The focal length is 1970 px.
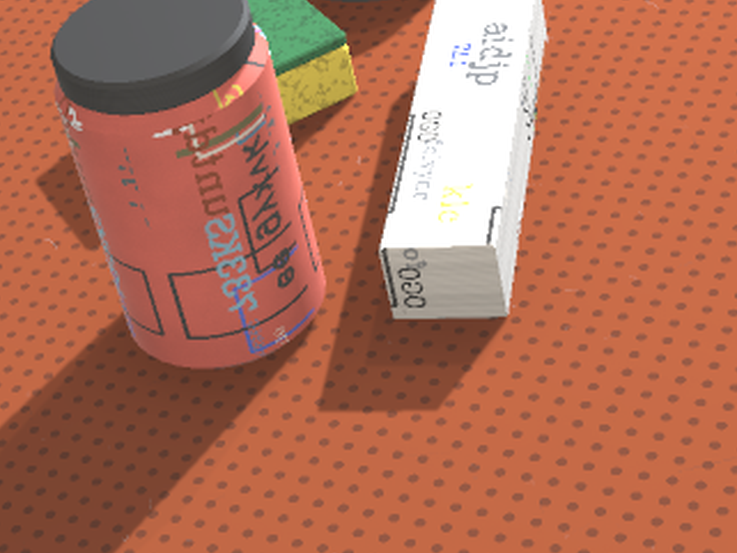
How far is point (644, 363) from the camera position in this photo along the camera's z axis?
30.12 inches

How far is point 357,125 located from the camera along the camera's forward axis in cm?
91.7

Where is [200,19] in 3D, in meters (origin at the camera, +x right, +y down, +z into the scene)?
(-0.063, -0.096, 0.737)

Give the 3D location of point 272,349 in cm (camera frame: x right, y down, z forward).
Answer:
(-3.9, 3.0, 79.6)

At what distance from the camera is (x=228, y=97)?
0.726 metres

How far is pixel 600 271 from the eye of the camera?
0.809 m

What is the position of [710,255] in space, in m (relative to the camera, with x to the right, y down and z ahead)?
(0.135, -0.009, 0.806)

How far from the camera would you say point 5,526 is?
0.754m

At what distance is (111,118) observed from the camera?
725 millimetres

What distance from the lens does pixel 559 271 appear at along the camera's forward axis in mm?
814

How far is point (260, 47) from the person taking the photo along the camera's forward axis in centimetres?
74.7

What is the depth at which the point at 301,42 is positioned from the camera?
915mm
